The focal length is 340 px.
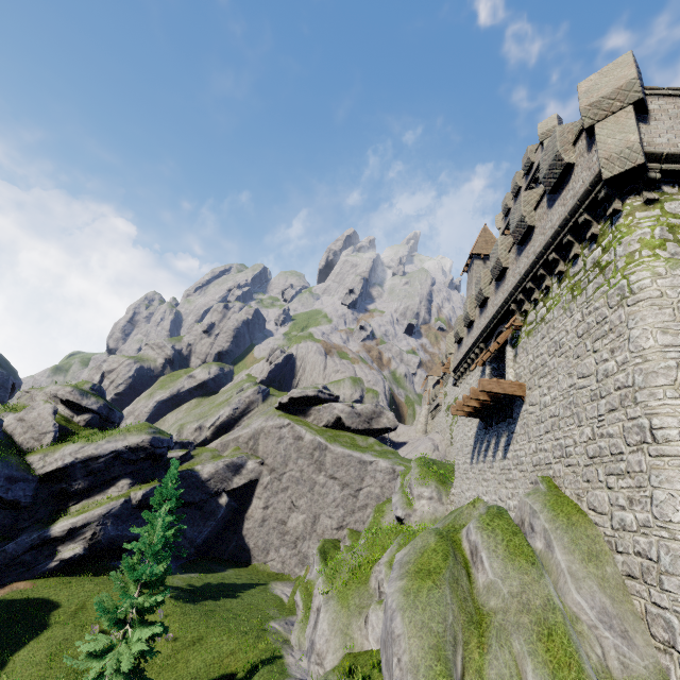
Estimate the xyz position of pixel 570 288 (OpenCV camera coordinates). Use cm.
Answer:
(781, -175, 1155)

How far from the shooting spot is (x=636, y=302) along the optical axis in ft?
27.4

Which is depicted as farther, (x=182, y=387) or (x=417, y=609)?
(x=182, y=387)

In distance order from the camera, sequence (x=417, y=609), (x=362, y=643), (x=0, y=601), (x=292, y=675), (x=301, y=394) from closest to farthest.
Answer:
(x=417, y=609), (x=362, y=643), (x=292, y=675), (x=0, y=601), (x=301, y=394)

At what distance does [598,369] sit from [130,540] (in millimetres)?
41829

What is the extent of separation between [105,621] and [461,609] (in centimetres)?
1915

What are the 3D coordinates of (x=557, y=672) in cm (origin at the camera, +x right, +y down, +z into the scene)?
(352, 537, 550)

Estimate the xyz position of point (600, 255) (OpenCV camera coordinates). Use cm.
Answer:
(768, -249, 1001)

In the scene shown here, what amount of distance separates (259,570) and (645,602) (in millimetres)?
43267

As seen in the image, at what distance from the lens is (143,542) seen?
18609 mm

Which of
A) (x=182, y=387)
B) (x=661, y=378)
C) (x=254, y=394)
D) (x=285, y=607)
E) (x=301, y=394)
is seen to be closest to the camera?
(x=661, y=378)

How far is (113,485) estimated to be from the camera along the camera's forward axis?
33.2 metres

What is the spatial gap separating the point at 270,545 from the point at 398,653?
41891 mm

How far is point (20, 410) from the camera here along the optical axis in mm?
38219

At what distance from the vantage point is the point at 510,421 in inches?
602

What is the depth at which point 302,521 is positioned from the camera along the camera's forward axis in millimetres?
41219

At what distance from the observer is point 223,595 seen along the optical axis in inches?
1253

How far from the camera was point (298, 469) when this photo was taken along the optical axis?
145 feet

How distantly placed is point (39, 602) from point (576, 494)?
120ft

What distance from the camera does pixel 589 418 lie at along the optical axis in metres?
9.54

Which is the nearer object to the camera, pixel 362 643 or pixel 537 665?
pixel 537 665

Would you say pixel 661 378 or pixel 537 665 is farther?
pixel 661 378

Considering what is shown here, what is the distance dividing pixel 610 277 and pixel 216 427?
56004mm
